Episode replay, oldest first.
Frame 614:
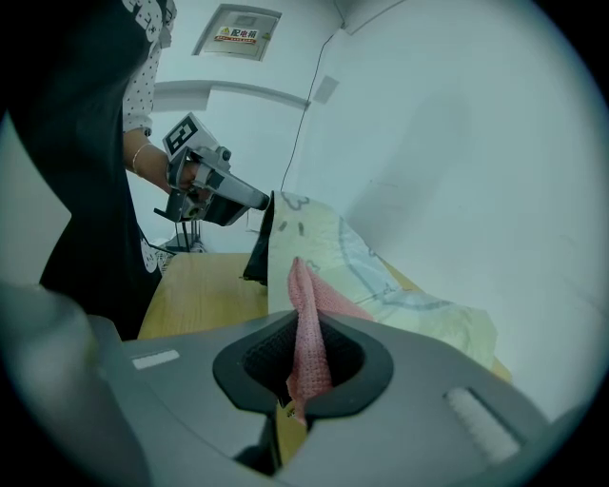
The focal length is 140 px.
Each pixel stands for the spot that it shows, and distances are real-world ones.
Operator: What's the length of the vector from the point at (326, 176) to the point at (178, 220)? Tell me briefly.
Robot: The distance is about 75.8 centimetres.
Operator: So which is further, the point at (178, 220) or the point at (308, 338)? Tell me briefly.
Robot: Farther: the point at (178, 220)
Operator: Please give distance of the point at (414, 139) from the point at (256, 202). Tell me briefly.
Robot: roughly 51.9 centimetres
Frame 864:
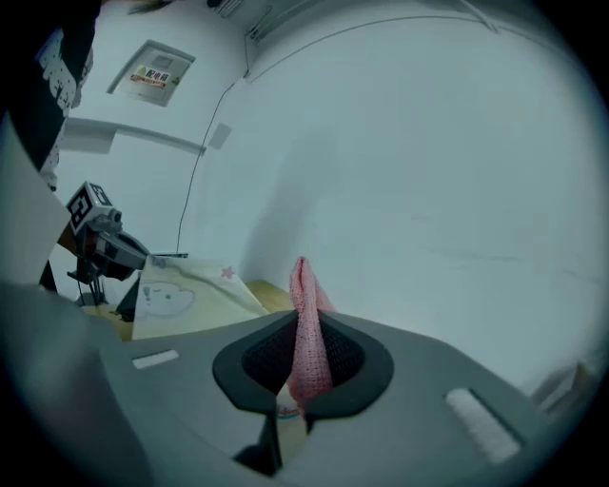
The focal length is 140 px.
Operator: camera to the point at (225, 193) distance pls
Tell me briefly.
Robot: Approximately 76.2 centimetres.
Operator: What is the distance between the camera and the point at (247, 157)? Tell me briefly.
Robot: 66.0 centimetres or so.
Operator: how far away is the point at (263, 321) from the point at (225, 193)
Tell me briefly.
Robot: Looks like 88.4 centimetres.
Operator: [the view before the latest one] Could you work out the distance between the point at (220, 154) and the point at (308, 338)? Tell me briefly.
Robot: They're about 27.5 centimetres apart.
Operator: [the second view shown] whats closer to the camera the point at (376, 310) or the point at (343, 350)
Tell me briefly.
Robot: The point at (343, 350), by the look of it.
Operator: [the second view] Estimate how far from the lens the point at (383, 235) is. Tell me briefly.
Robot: About 32.1 centimetres.
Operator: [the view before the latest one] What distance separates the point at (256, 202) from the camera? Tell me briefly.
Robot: Depth: 18.6 centimetres.
